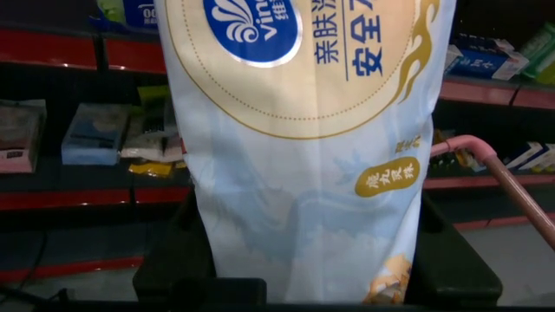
Q: How far does the surface at (168, 148) lie from the point of view of this shot? Answer in m. A rough figure will do.
A: 0.75m
Q: What is the distance between the camera and the surface at (88, 283)? Answer in m. A rough figure will do.
A: 0.99m
Q: If I'm looking through this camera, how far away is the surface at (129, 32)? Answer in m. A rough figure will do.
A: 0.40m
